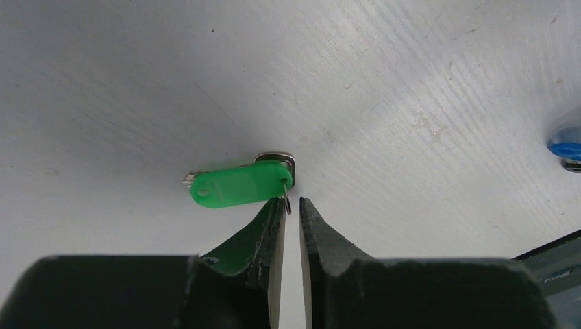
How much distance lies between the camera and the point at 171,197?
144 millimetres

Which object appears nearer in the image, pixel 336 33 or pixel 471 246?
pixel 336 33

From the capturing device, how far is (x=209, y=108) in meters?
0.113

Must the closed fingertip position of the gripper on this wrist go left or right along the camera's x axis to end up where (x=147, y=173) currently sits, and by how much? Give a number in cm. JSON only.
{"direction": "left", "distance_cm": 6.4}

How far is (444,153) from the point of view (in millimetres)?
148

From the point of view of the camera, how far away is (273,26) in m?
0.096

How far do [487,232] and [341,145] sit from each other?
15.1 centimetres

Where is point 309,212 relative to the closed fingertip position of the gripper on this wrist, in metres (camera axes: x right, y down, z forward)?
(0.007, -0.001, -0.032)

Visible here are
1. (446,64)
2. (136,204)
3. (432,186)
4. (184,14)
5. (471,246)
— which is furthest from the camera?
(471,246)

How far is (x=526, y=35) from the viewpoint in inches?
4.31

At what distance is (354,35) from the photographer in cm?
10.1

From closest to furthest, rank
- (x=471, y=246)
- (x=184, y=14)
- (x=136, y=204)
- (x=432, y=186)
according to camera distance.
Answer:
(x=184, y=14) < (x=136, y=204) < (x=432, y=186) < (x=471, y=246)

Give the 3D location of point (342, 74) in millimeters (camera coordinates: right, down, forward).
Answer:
(18, -35, 111)

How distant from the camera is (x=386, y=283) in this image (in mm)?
32

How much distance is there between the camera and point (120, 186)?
0.442ft

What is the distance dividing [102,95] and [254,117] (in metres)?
0.054

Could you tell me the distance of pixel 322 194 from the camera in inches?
6.21

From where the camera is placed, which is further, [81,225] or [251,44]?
[81,225]

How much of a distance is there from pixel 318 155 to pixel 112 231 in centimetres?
11.6

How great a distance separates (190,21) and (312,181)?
0.089 meters

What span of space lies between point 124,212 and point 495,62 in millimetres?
178

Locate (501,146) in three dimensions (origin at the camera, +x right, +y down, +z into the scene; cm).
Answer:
(10.6, -1.1, 15.0)

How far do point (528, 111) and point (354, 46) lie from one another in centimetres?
9.5

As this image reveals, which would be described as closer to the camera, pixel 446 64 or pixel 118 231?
pixel 446 64

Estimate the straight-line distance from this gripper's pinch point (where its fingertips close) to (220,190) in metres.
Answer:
0.035

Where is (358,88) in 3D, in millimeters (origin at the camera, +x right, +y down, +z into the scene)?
(25, -31, 116)

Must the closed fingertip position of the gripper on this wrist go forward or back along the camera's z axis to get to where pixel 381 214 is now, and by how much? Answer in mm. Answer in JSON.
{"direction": "forward", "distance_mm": 29}
